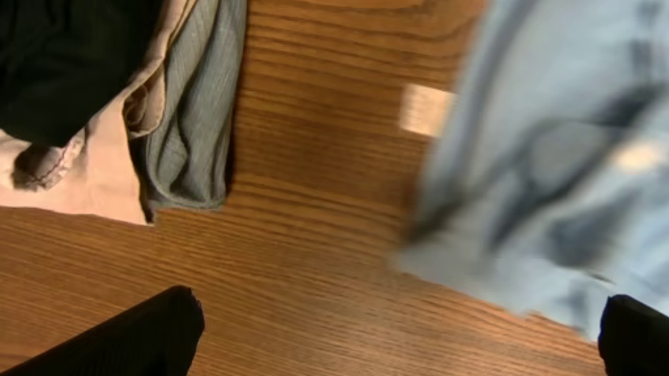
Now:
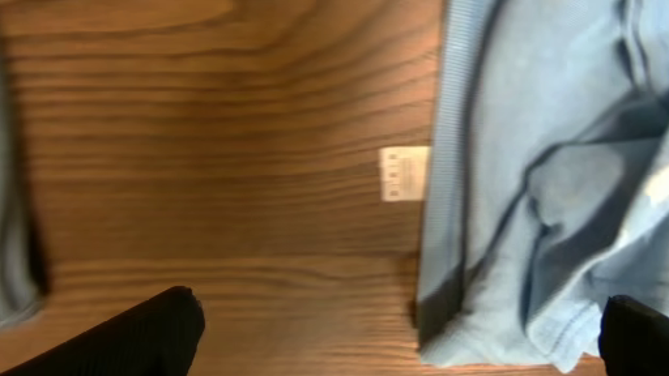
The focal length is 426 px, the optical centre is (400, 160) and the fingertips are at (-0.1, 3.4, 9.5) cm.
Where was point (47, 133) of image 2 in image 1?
[259, 72]
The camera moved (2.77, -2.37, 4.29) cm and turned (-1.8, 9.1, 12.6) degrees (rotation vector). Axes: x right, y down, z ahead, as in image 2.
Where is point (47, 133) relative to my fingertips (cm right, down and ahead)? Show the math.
In image 1: (259, 72)
Lens distortion: small
Without the rotation = (259, 72) rotated by (1.8, -9.1, -12.6) degrees = (159, 94)
Shift in x = 159 − 47 = 112 px
Pixels from centre = 159 − 400 = -241 px
Depth = (focal length × move right − pixels from centre × move ahead) / shift = (426 × 2.77 − (-241) × 4.29) / 112 = (1180.02 − (-1033.89)) / 112 = 2213.91 / 112 = 19.8 cm
Right of the camera ≈ -16.7 cm
Down from the camera ≈ -1.3 cm
Offset = (right, down, depth) − fingertips = (-16.7, -1.3, 19.8) − (-0.1, 3.4, 9.5) = (-16.6, -4.7, 10.3) cm
Between the fingers? no
